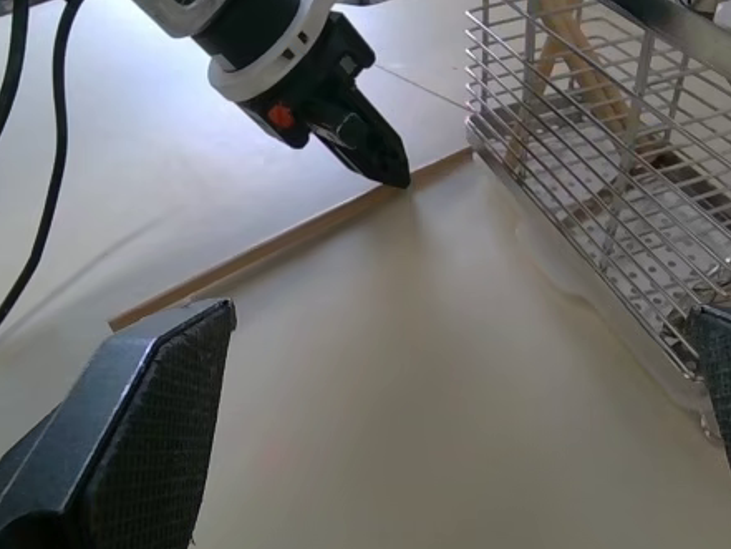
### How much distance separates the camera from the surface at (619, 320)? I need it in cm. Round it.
approximately 28 cm

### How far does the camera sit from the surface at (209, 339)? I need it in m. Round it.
approximately 0.09 m

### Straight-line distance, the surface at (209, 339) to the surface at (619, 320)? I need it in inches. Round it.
approximately 9 in

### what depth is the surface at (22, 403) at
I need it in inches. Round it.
approximately 11 in

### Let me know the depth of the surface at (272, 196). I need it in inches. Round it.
approximately 15 in

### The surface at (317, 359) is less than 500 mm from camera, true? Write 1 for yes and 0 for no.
1

